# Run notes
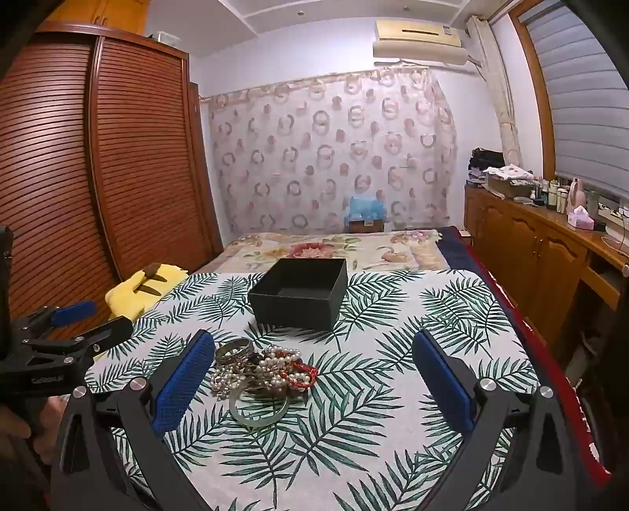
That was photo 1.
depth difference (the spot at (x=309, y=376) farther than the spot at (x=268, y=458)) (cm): 8
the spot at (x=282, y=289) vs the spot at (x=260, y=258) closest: spot at (x=282, y=289)
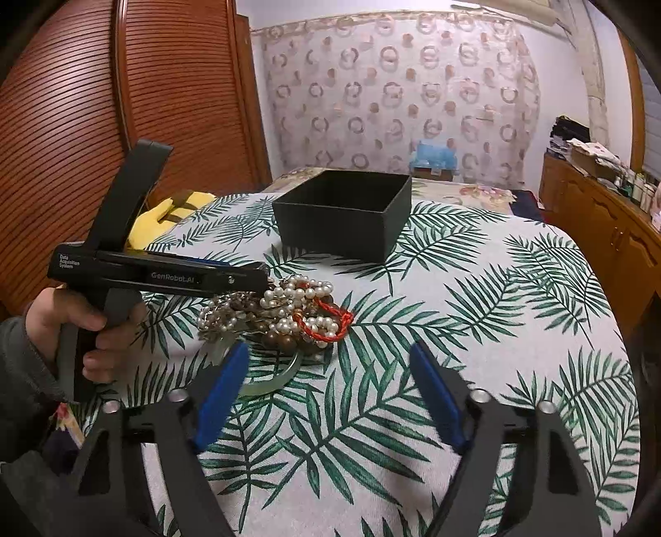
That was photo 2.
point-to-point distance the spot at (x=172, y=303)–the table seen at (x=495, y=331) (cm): 31
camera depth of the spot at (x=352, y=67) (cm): 151
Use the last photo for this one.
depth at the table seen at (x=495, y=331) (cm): 17
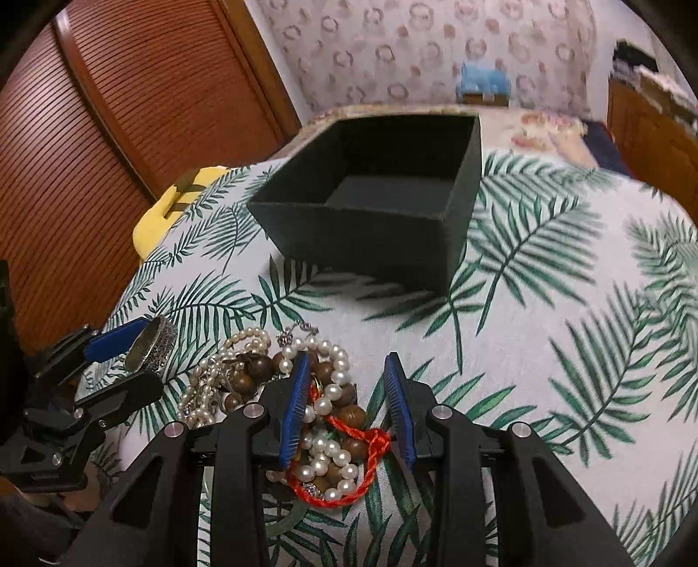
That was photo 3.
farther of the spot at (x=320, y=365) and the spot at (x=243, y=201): spot at (x=243, y=201)
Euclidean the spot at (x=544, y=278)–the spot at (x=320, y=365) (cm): 13
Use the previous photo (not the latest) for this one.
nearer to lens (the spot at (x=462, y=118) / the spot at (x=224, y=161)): spot at (x=224, y=161)
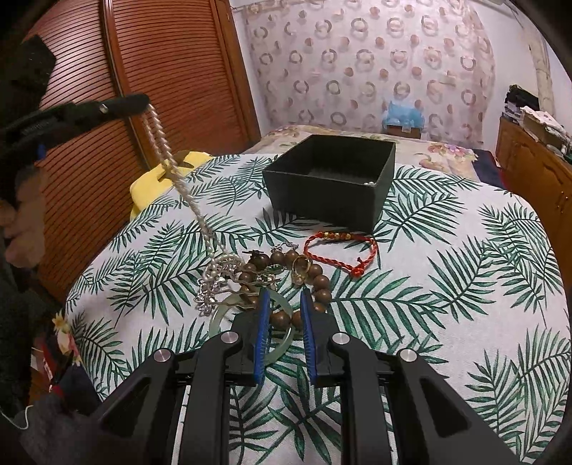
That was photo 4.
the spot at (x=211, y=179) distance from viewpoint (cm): 39
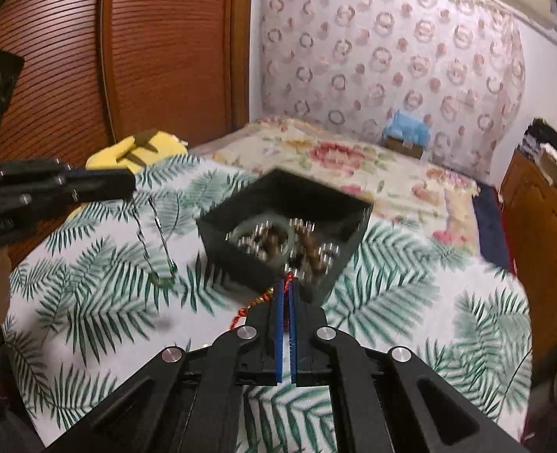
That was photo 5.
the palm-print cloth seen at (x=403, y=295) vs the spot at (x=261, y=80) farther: spot at (x=261, y=80)
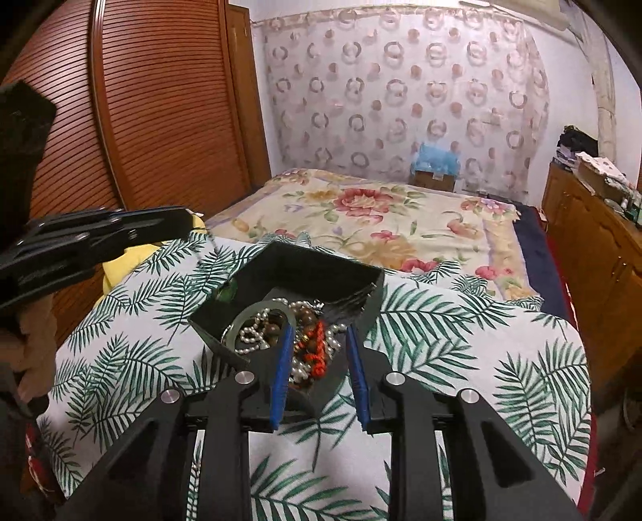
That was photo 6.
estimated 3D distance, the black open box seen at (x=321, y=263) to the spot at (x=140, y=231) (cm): 17
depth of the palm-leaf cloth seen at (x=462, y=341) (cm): 20
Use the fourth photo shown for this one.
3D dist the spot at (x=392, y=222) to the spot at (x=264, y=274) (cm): 15
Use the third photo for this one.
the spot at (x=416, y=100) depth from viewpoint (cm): 153
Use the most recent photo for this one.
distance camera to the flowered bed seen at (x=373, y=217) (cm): 98
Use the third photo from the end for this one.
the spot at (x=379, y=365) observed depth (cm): 7
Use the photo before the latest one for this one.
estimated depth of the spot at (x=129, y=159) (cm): 61
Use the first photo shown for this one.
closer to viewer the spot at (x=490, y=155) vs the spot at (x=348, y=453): spot at (x=348, y=453)
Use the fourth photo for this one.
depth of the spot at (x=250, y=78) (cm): 183
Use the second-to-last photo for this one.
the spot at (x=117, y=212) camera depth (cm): 31
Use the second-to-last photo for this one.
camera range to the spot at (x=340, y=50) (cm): 151
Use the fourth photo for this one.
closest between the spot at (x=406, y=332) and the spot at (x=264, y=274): spot at (x=406, y=332)
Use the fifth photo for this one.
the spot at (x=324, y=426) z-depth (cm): 13
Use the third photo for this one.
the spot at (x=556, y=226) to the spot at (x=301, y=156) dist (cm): 20
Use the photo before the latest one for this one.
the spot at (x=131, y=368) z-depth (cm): 15
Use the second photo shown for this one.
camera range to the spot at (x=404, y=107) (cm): 162
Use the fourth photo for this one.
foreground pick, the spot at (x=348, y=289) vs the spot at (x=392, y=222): spot at (x=348, y=289)
